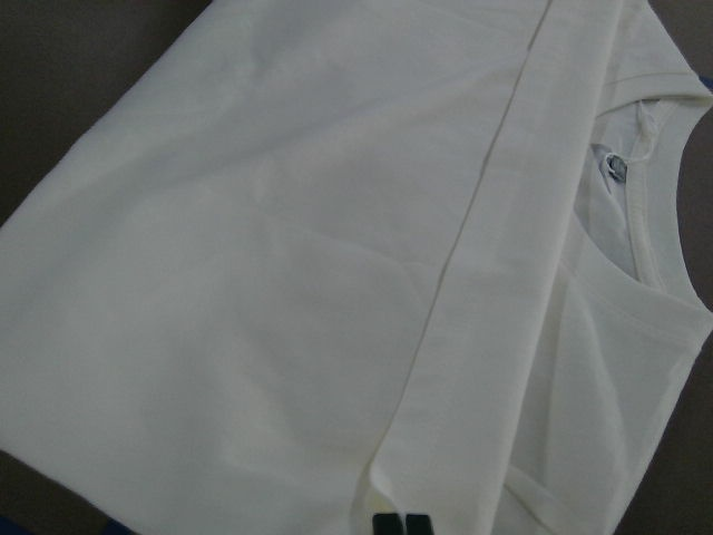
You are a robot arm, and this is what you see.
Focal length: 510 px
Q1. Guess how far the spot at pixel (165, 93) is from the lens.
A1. Estimated at 31.4 cm.

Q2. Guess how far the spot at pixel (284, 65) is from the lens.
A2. Estimated at 33.1 cm.

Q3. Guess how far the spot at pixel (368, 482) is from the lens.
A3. Estimated at 19.9 cm.

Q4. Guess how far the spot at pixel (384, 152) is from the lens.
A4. Estimated at 29.4 cm.

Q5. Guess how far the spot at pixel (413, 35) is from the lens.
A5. Estimated at 35.2 cm.

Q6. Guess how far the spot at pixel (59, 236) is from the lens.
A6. Estimated at 25.6 cm.

